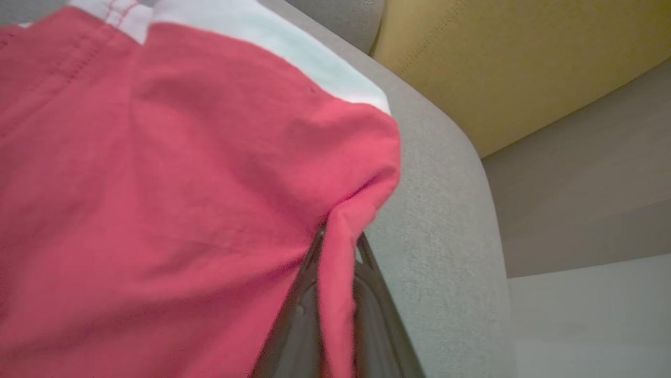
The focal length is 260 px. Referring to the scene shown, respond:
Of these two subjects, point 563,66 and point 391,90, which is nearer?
point 391,90

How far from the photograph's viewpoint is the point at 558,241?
459 mm

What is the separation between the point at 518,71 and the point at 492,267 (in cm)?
30.5

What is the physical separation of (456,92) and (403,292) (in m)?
0.373

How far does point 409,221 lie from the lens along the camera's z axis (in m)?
0.192

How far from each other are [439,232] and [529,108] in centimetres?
36.2

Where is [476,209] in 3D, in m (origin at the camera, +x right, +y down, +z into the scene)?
(0.143, -0.001, 0.261)

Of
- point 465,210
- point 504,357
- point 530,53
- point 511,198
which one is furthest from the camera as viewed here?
point 511,198

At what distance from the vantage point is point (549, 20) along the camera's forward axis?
11.85 inches

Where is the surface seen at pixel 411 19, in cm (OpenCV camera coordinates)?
(11.6, -29.2, 38.9)

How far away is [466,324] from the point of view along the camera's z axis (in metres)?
0.189

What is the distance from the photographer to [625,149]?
36.1cm

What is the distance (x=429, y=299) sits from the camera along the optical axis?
17.7 centimetres

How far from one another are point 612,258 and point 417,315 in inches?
23.97

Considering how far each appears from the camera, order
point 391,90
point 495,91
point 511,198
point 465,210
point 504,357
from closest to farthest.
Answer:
point 504,357
point 465,210
point 391,90
point 495,91
point 511,198

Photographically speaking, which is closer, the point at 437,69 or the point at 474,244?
the point at 474,244

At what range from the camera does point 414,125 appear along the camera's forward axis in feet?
0.848

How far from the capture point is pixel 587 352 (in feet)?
1.676

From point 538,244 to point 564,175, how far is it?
13.7 centimetres

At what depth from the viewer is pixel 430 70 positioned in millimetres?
389

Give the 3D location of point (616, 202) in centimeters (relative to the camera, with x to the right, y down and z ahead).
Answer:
(40.9, -1.1, 35.8)

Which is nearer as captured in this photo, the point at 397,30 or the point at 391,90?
the point at 391,90

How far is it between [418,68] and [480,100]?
11.7 cm
